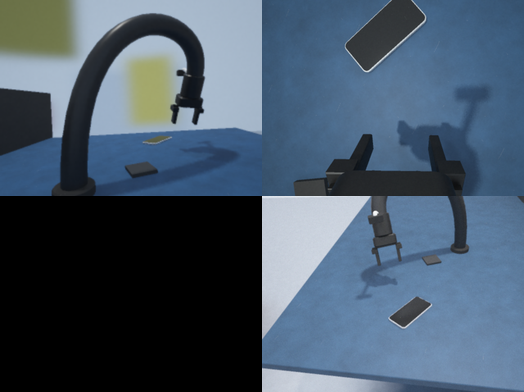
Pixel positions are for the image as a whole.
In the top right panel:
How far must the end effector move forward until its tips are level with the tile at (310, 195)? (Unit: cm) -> Around 5.4 centimeters.
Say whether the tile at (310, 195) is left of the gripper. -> Yes.
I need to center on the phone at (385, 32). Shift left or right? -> Left.
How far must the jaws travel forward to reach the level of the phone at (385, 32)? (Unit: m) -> Around 0.159 meters.
